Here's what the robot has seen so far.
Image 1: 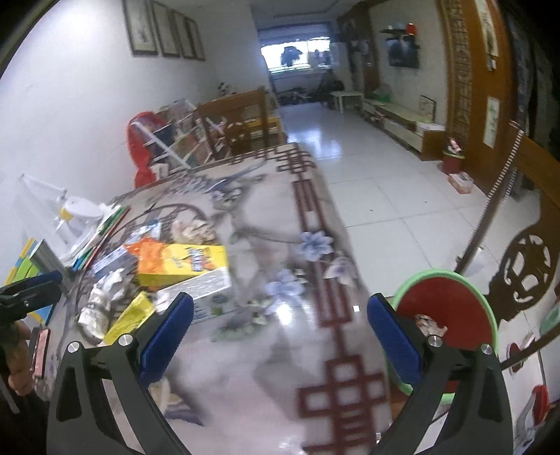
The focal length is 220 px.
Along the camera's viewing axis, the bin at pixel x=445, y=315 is 0.36 m out.
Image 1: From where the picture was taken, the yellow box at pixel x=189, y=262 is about 0.28 m away.
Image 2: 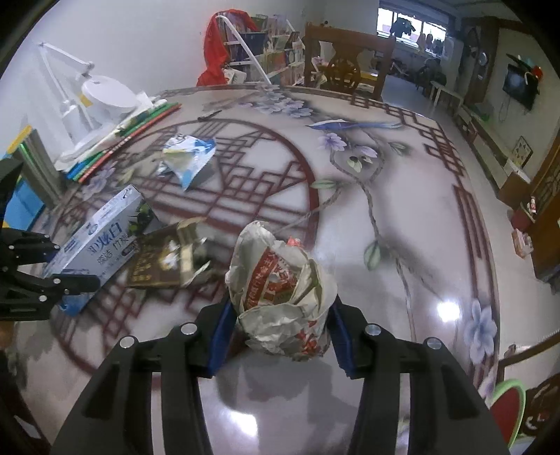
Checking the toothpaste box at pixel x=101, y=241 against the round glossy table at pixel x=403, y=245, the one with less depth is the toothpaste box.
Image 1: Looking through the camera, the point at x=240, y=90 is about 2.99 m away.
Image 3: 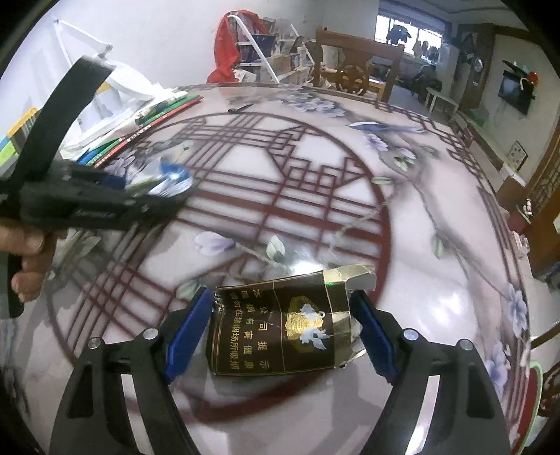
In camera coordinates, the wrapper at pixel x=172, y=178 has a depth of 0.17 m.
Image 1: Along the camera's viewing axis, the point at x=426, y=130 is 1.72 m out.
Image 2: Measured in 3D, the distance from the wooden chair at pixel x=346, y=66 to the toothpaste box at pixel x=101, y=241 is 1.07 m.
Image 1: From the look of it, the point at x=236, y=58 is 2.55 m from the camera.
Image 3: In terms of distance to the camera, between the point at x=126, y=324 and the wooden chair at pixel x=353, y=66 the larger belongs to the wooden chair at pixel x=353, y=66.
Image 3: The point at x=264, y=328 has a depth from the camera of 0.10 m.
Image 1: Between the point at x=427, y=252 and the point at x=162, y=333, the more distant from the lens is the point at x=427, y=252.
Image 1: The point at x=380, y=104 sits 2.61 m from the camera.
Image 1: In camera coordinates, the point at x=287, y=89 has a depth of 4.34 m.
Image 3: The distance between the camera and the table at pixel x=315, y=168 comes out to 0.23 m.
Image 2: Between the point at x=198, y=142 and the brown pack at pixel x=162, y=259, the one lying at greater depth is the point at x=198, y=142.
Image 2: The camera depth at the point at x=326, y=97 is 0.41 m.
